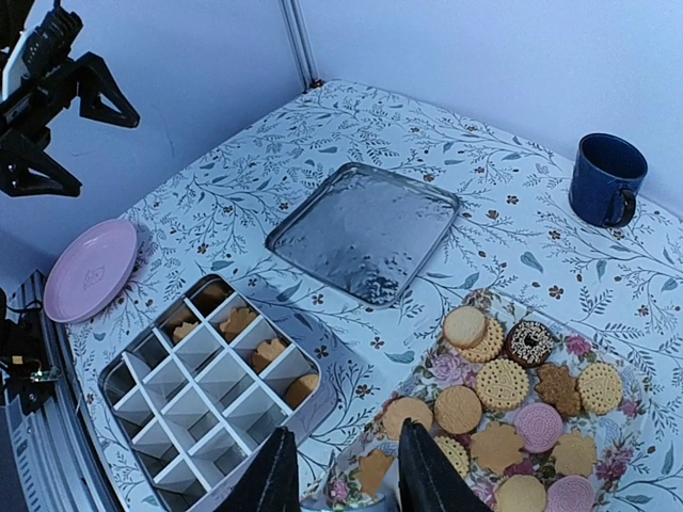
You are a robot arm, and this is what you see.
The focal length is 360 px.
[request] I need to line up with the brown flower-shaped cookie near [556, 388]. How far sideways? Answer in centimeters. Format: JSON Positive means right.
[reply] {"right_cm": 18.0}
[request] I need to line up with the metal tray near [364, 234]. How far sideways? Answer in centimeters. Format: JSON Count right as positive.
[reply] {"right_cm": 2.5}
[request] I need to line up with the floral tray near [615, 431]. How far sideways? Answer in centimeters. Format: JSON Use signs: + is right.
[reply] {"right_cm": 23.5}
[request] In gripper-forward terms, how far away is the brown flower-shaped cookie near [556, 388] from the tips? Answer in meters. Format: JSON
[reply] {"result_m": 0.122}
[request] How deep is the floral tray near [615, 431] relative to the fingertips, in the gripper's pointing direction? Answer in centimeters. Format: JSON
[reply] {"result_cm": 7.7}
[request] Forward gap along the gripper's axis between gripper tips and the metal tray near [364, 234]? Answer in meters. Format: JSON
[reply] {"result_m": 0.335}
